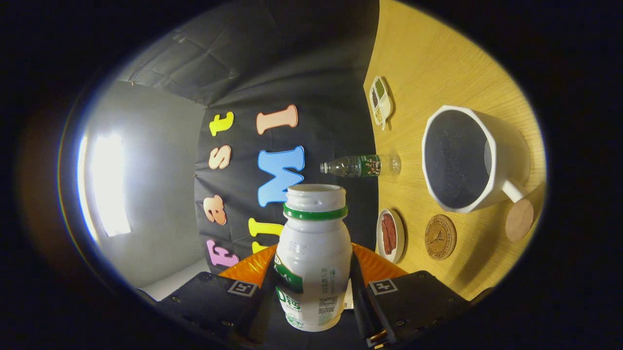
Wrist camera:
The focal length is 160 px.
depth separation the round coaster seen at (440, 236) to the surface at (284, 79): 73.8 cm.
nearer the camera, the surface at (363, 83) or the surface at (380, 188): The surface at (380, 188).
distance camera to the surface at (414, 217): 29.9 cm.
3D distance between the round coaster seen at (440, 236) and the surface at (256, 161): 94.3 cm.
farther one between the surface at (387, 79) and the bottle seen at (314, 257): The surface at (387, 79).
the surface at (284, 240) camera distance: 9.9 cm.
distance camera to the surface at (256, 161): 90.6 cm.
